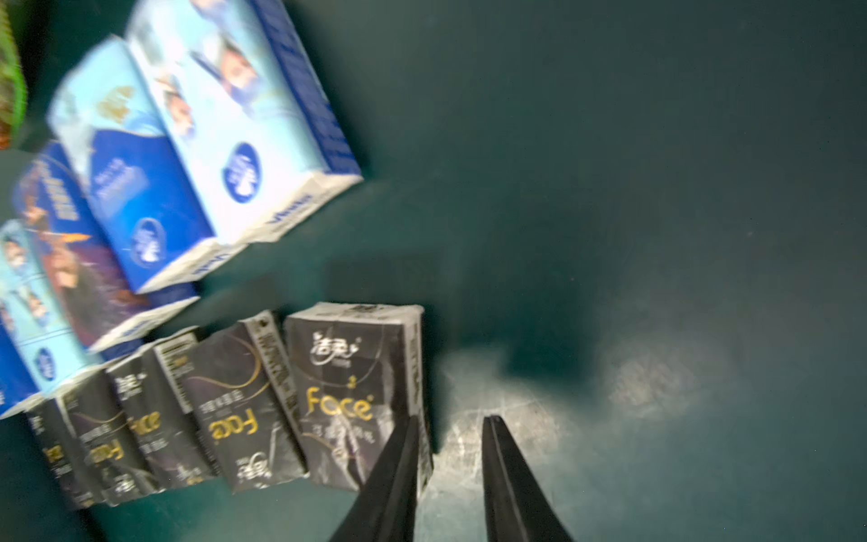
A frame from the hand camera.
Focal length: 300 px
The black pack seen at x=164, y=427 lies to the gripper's left.
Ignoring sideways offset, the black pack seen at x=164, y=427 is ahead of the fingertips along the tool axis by 1.1 inches.
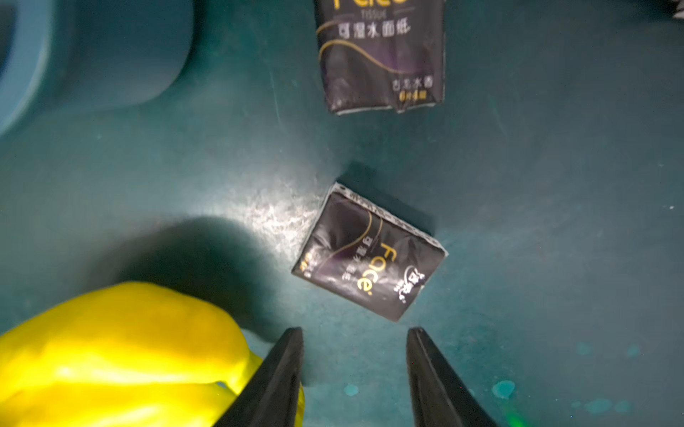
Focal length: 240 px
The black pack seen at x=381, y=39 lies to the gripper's right.
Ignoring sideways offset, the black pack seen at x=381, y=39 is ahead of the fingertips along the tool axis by 1.6 inches.
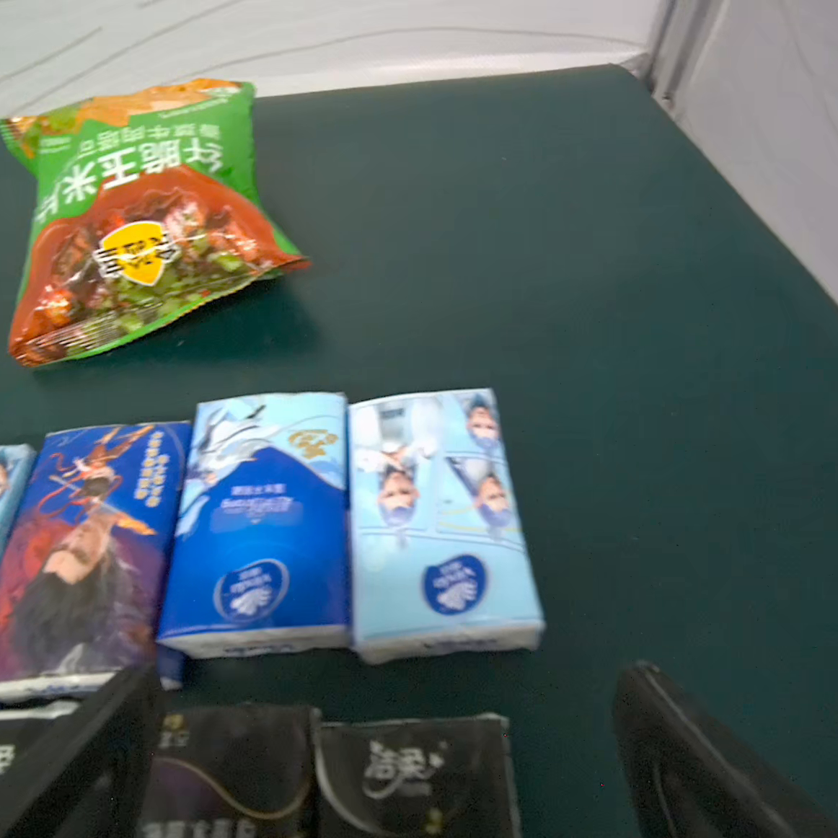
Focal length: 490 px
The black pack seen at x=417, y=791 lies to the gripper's right.
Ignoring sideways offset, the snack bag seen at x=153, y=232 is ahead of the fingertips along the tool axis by 6.3 inches.
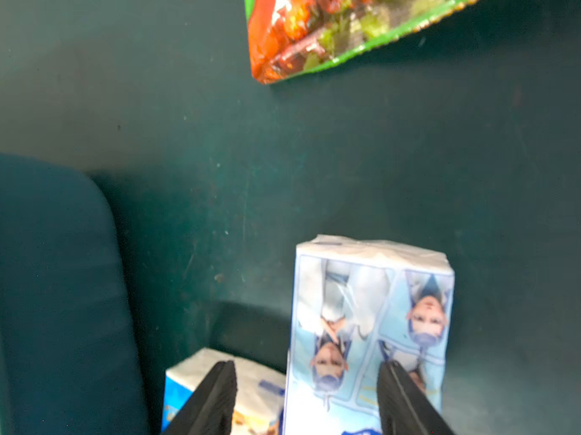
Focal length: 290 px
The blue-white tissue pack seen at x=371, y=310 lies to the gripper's right.
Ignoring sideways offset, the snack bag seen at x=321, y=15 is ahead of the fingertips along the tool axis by 2.3 inches.
